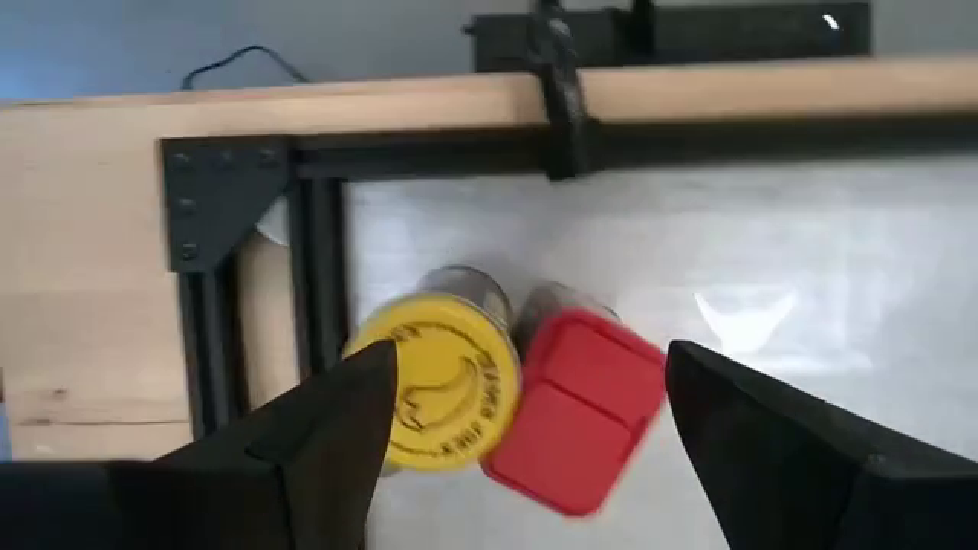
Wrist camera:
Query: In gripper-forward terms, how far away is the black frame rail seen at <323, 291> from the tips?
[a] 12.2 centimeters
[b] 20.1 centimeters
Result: [a]
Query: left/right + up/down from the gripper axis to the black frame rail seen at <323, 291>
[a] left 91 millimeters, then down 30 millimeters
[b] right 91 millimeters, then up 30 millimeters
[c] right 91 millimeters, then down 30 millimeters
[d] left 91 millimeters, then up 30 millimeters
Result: [a]
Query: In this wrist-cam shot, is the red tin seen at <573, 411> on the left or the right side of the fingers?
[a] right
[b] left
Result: [a]
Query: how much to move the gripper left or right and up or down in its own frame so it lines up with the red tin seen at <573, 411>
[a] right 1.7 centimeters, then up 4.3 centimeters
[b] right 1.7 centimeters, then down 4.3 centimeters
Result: [b]
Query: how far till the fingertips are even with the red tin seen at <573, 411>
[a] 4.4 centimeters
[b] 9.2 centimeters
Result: [a]
